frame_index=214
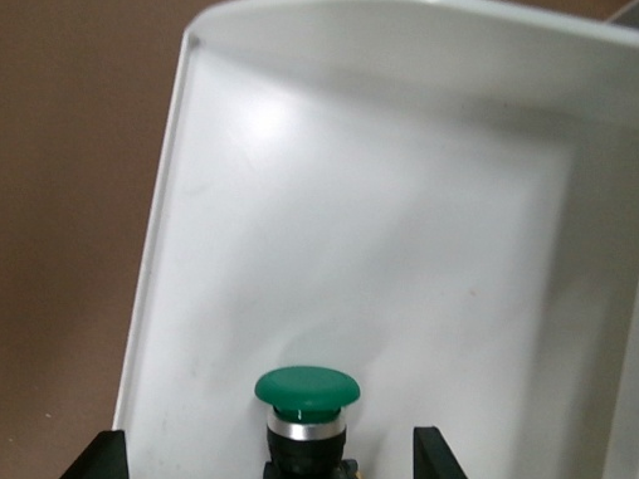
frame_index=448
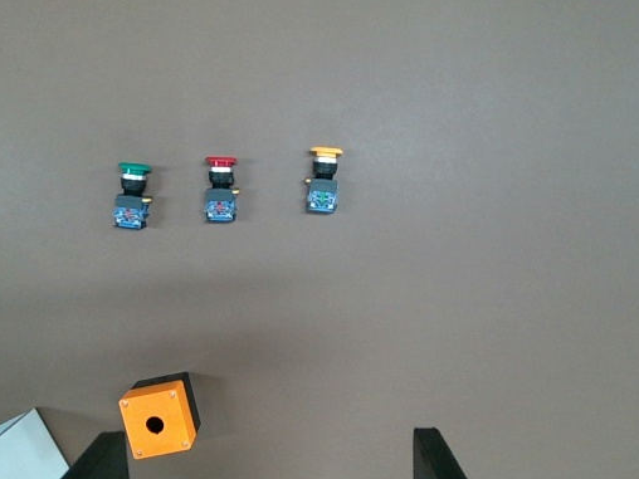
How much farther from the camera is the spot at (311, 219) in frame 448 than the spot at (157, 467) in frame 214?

42.9 centimetres

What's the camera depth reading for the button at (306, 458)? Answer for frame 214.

16.4 centimetres

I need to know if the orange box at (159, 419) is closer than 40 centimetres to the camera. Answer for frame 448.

no

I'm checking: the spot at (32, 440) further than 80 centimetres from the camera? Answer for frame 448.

no

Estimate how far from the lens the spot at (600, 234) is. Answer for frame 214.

20.4 centimetres

